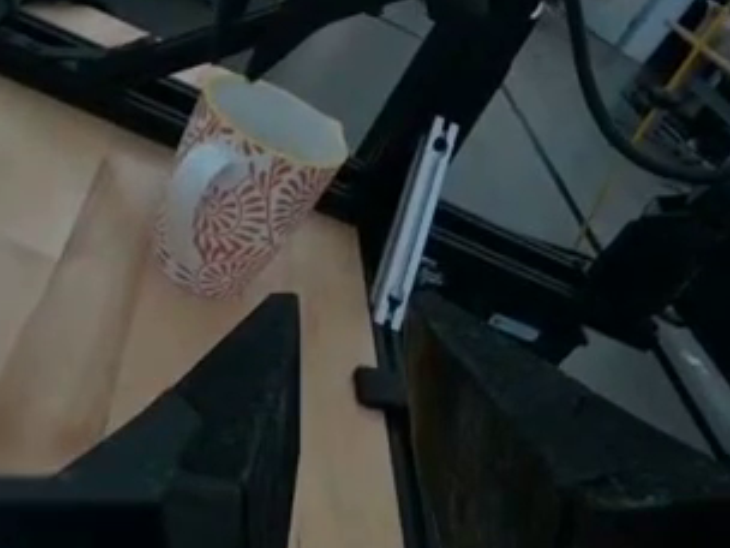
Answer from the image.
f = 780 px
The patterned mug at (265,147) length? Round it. about 12 centimeters
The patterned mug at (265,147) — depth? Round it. about 38 centimeters
